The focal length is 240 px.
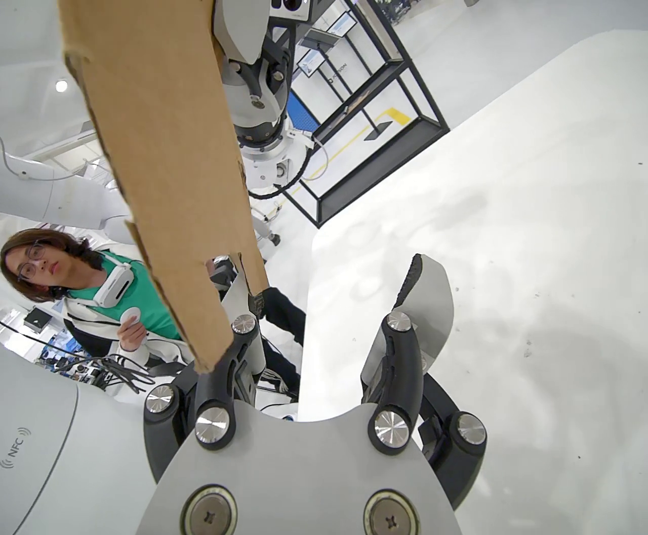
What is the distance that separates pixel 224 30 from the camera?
128mm

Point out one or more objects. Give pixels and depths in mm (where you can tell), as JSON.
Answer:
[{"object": "carton", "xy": [166, 166]}, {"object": "bare counter", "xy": [505, 203], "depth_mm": 254}]

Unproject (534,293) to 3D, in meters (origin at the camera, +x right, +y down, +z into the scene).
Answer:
(0.188, 0.023, 0.188)

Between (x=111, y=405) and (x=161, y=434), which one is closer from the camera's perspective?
(x=161, y=434)

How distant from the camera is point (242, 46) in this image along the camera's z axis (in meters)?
0.141

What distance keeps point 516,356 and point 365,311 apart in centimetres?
16.5

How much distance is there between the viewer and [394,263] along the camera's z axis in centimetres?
32.5

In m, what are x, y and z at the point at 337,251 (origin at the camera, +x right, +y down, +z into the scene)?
(0.048, -0.023, 0.436)

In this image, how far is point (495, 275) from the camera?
219 millimetres

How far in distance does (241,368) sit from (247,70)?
191 mm

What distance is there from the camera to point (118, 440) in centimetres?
28.0

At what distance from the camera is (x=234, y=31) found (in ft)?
0.432

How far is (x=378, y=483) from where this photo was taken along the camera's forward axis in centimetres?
4.9

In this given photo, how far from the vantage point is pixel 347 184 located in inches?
49.25

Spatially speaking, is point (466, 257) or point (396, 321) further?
point (466, 257)

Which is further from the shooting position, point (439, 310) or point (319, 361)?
point (319, 361)

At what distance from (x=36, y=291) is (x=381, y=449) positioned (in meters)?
1.064

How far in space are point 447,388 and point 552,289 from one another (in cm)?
11.8
